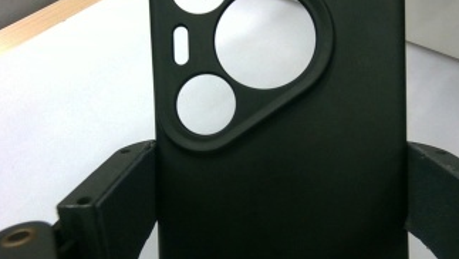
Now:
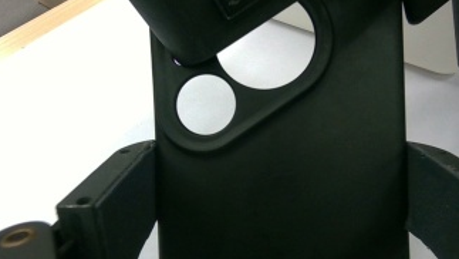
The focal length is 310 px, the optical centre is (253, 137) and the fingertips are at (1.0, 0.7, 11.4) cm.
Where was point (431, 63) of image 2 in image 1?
[458, 51]
